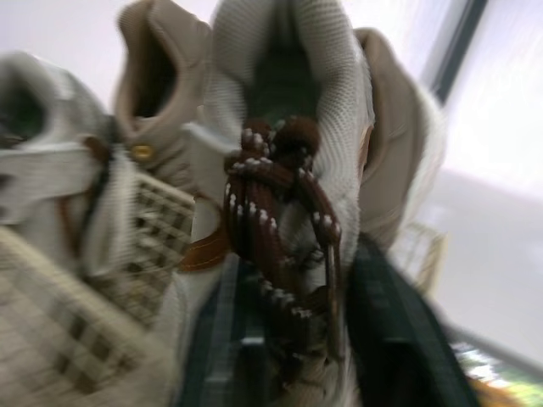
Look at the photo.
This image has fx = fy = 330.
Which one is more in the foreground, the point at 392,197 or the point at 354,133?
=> the point at 354,133
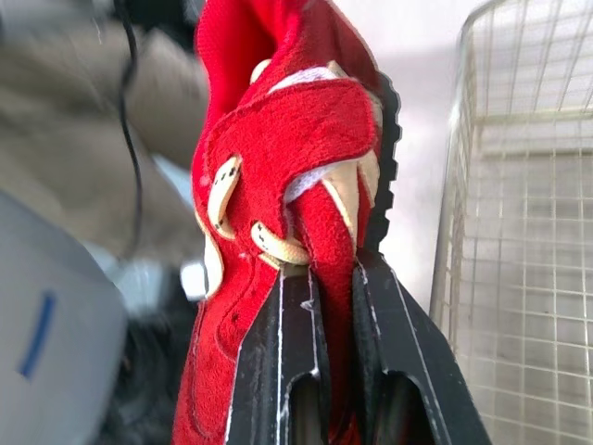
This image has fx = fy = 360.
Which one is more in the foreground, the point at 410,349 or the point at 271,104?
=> the point at 410,349
